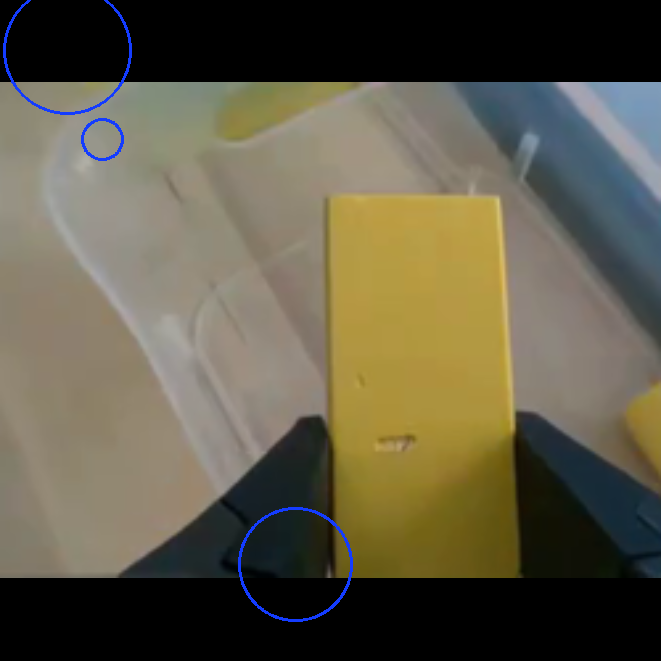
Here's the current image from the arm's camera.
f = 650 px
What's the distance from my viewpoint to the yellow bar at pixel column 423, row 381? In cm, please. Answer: 9.9
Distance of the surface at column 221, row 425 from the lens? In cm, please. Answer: 19.5
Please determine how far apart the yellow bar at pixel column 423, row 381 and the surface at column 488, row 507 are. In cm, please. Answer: 2.1
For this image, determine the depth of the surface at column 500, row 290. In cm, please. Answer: 10.3
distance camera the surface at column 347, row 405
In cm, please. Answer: 9.9
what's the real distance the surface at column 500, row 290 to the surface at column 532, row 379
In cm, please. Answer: 10.3
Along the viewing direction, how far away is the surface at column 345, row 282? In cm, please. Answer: 10.3
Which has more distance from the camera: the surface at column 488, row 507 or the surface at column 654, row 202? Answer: surface at column 654, row 202
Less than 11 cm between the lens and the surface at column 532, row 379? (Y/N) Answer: N
